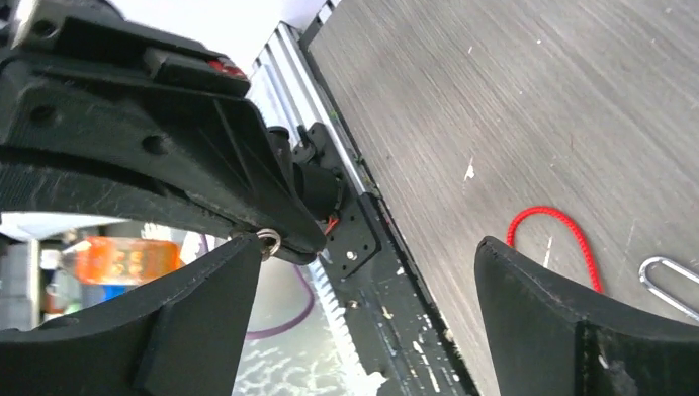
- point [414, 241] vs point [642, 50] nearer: Point [642, 50].
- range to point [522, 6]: 15.0 inches.
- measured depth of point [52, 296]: 134.1 inches.
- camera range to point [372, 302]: 18.4 inches.
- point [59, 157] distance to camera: 5.9 inches.
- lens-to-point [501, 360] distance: 4.6 inches.
